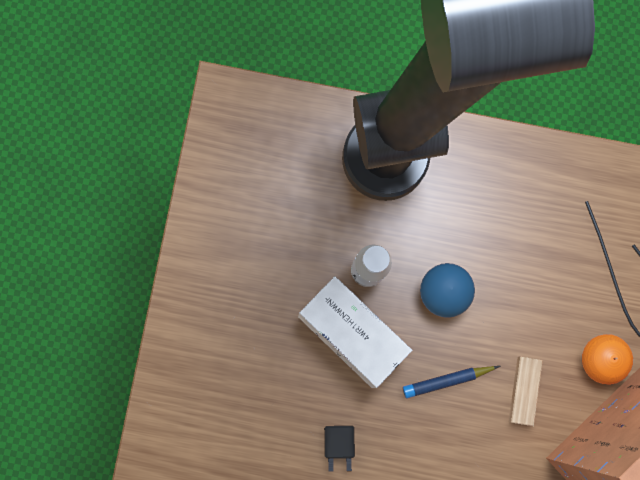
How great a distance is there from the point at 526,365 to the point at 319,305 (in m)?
0.27

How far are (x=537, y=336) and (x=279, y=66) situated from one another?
987 millimetres

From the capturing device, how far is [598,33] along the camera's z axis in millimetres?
2228

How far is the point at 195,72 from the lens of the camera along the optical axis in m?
2.19

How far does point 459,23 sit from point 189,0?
1.61 metres

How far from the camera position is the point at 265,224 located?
55.28 inches

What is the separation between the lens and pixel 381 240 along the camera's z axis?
55.38 inches

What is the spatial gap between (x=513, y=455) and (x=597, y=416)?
0.11 metres

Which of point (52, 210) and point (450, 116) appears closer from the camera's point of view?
point (450, 116)

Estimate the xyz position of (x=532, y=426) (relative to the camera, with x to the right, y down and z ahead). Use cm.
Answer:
(26.3, 23.1, 138.3)

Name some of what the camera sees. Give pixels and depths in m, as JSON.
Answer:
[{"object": "ball", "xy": [447, 290], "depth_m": 1.335}, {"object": "bottle", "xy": [371, 265], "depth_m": 1.276}]

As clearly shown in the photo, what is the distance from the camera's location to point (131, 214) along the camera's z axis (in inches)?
84.54

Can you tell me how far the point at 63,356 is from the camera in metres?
2.11

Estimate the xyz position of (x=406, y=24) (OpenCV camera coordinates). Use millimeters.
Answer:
(172, -428, 2216)

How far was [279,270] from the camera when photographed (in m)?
1.40

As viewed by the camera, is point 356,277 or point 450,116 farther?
point 356,277

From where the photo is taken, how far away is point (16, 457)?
2081 millimetres

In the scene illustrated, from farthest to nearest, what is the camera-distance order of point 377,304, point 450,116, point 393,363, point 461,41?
point 377,304 → point 393,363 → point 450,116 → point 461,41
